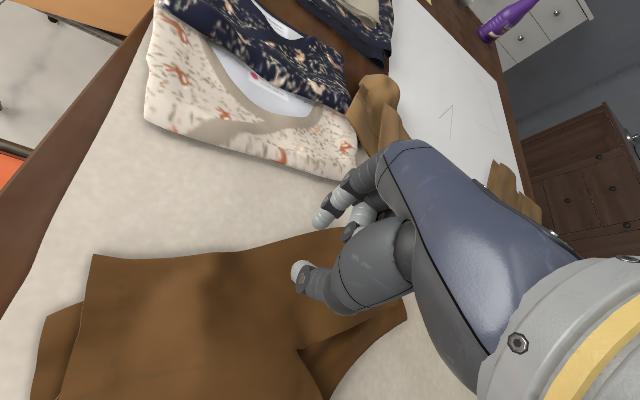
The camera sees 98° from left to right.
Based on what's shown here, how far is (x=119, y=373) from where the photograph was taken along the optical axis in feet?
0.460

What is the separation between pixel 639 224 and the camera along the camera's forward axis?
1.649m

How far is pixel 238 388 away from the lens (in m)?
0.158

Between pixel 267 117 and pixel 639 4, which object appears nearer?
pixel 267 117

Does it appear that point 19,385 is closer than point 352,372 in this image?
Yes

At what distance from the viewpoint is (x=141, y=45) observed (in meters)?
0.221

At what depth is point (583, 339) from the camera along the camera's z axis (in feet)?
0.165

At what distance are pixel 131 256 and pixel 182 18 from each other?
0.194 meters

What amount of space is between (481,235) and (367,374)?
21.6 cm

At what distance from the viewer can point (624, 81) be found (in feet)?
7.715

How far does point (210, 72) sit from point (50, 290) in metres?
0.188

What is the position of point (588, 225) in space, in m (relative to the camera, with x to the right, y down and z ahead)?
(1.772, 0.168, 1.842)

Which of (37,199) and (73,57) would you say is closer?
(37,199)

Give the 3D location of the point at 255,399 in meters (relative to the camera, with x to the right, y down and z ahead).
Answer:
(-0.037, 0.114, 0.160)

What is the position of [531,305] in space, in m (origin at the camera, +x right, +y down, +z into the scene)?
(0.046, 0.023, 0.060)

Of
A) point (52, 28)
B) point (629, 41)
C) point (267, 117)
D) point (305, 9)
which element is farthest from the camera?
point (629, 41)

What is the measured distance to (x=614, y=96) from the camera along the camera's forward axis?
7.772ft

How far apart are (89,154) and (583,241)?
99.52 inches

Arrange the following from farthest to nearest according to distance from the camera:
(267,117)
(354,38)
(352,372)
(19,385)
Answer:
(354,38) → (267,117) → (352,372) → (19,385)

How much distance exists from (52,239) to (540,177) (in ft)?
9.170

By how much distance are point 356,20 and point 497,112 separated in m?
0.471

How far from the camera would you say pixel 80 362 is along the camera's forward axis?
0.136 m

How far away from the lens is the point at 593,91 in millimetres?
2518
